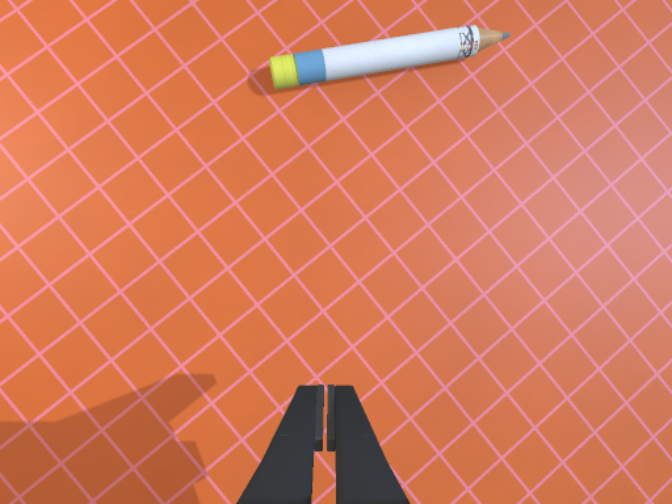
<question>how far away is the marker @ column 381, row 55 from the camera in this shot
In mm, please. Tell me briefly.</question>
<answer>Close to 178 mm.</answer>
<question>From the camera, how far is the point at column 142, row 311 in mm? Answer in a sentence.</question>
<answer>I'd estimate 177 mm.</answer>
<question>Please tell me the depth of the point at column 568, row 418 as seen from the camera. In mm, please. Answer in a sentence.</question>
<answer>The depth is 191 mm.</answer>
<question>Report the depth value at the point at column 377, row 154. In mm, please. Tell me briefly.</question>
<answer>Close to 189 mm.</answer>
